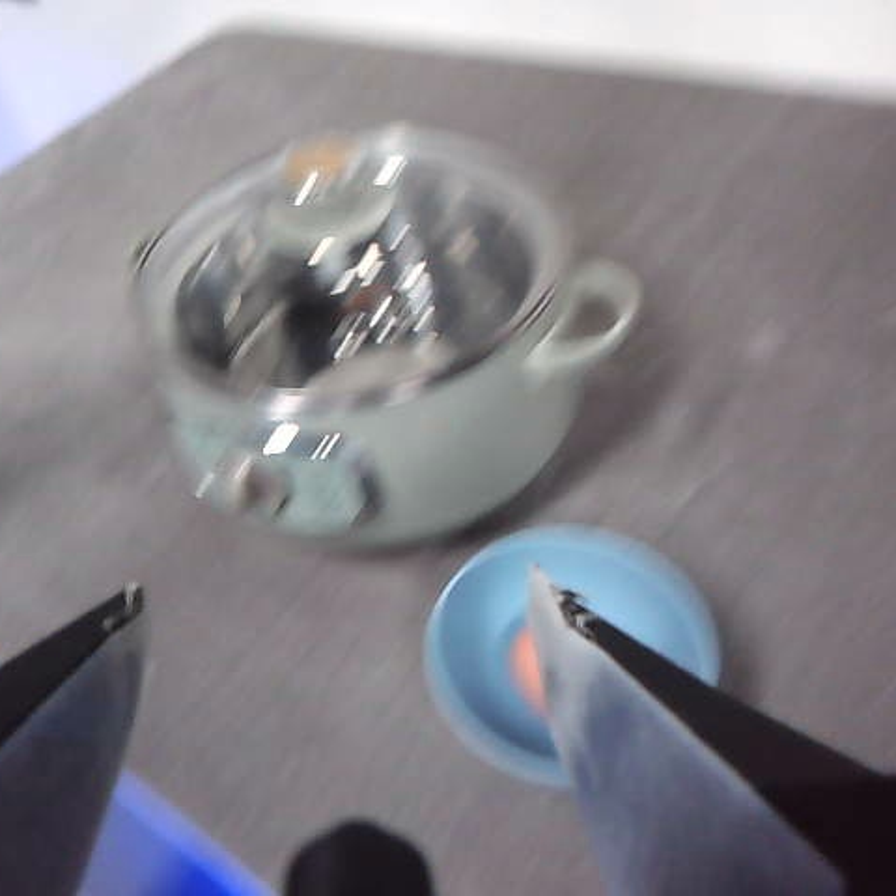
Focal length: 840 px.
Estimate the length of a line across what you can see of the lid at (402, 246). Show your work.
Actual span ≈ 21.5 cm
Endpoints: (160, 343), (533, 194)
Span in pixels = √((533 - 160)² + (343 - 194)²) = 402 px
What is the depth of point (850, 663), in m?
0.397
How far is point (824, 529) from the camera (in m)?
0.443
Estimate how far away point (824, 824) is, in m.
0.068
